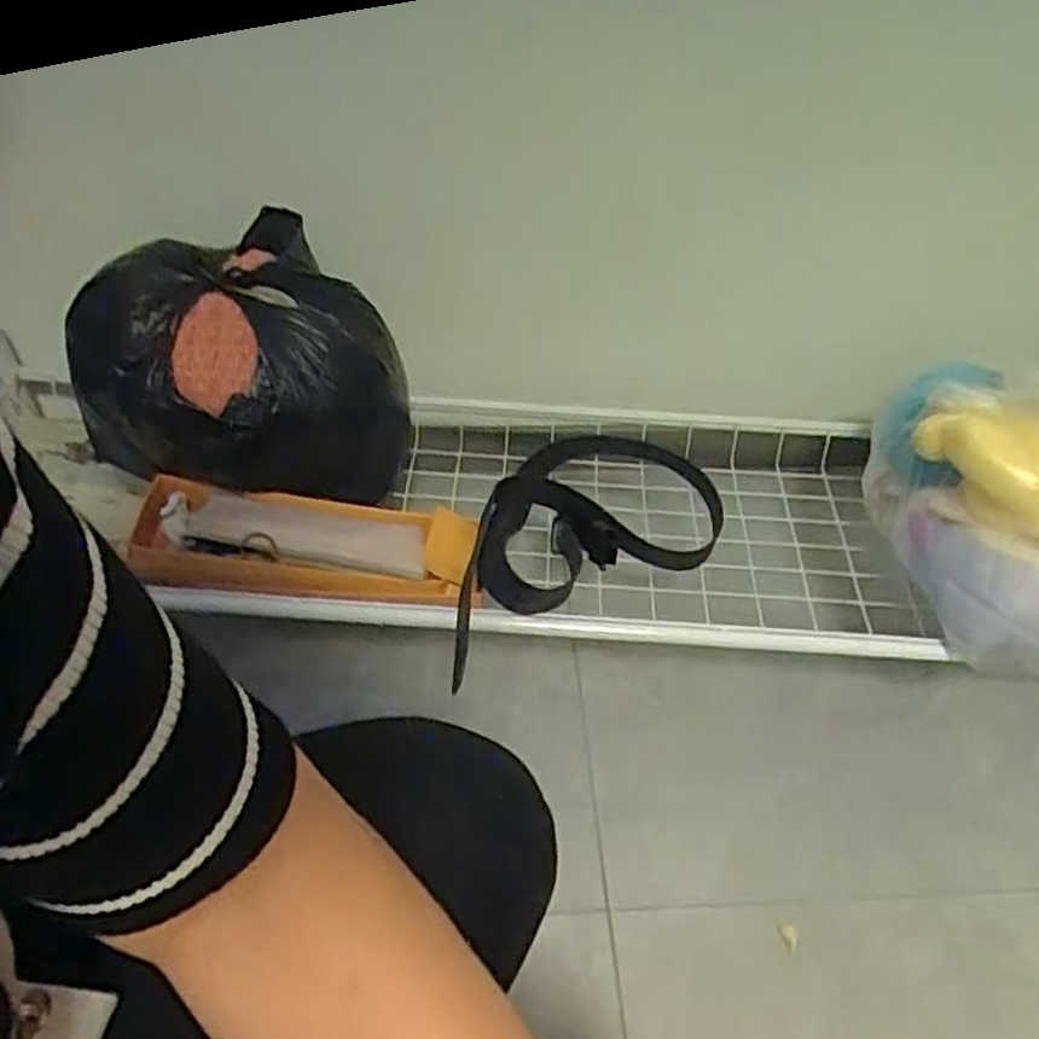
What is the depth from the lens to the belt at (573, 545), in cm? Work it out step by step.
Opposite edges: (455, 628), (717, 490)
Actual size across the view ≈ 28.4 cm
Size in pixels = √((717 − 455)² + (628 − 490)²) = 296 px
Focal length ≈ 870 px
Depth = focal length × actual size / size in pixels = 870 × 28.4 / 296 = 83.5 cm
